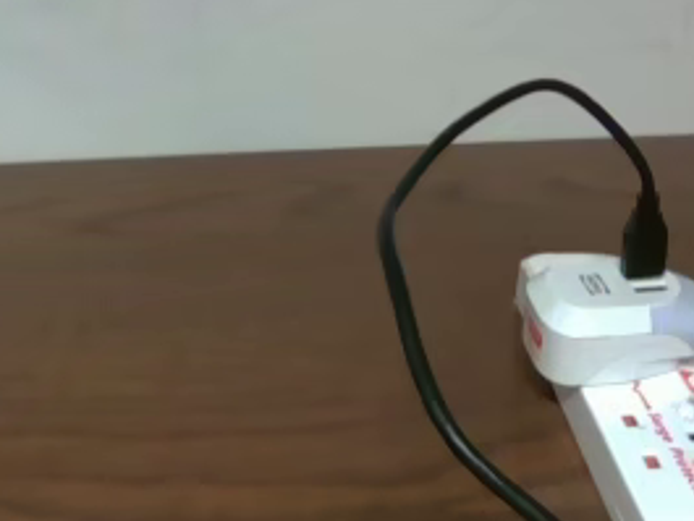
(1) Estimate the distance between the camera and the socket at pixel column 666, row 456.
Solution: around 30.8 cm
